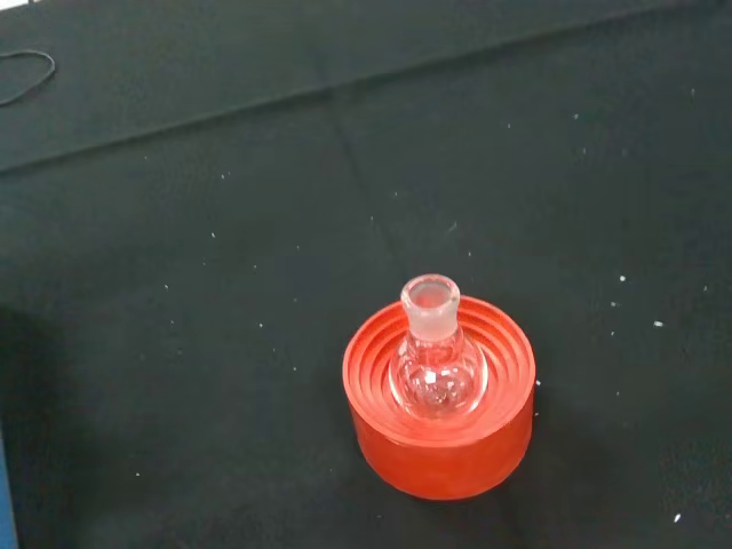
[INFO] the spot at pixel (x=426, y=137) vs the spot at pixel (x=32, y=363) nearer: the spot at pixel (x=32, y=363)
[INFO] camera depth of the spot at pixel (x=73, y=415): 0.406 m
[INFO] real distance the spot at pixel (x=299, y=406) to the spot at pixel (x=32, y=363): 0.176 m
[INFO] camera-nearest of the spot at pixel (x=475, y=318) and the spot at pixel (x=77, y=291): the spot at pixel (x=475, y=318)
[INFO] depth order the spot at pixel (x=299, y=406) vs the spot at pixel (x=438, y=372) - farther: the spot at pixel (x=299, y=406)
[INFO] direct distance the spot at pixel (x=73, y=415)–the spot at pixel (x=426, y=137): 0.318 m
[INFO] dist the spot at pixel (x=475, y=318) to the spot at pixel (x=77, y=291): 0.275 m
